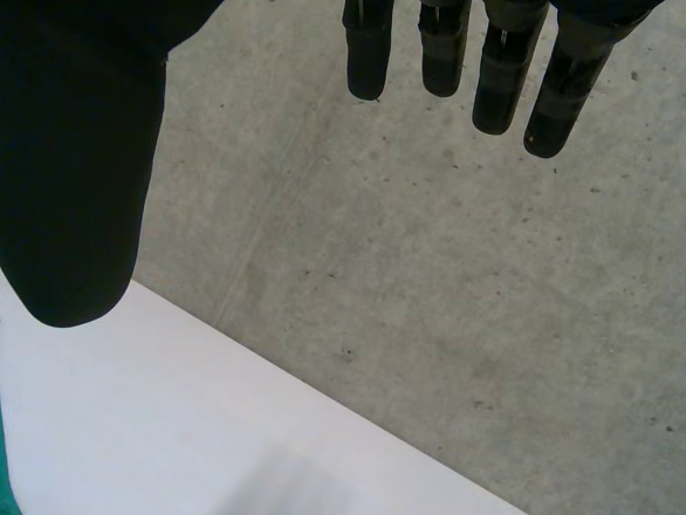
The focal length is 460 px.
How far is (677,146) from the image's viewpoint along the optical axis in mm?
578

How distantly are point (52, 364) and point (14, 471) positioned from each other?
5.99 inches

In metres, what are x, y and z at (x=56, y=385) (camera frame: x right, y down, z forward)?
(-0.278, 0.125, 0.449)

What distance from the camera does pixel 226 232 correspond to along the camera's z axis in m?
0.72

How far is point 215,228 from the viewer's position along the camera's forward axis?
2.378 feet

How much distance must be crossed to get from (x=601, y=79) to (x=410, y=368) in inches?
18.47

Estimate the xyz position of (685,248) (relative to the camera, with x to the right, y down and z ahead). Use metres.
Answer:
(0.445, -0.011, 0.586)

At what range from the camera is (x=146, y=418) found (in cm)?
46.6

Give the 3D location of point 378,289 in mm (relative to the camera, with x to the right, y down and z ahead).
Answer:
(53, 47, 678)

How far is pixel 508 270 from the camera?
0.64 meters

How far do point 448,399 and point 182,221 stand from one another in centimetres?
49.2

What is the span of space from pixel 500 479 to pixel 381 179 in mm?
468

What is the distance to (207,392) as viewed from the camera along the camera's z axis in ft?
1.85

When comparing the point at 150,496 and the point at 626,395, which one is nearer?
the point at 150,496

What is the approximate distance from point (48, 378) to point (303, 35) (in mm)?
544

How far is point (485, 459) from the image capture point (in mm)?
665

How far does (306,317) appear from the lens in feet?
2.31

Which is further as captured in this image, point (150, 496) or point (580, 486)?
point (580, 486)

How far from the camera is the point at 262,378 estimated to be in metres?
0.66

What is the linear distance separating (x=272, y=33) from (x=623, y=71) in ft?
1.59
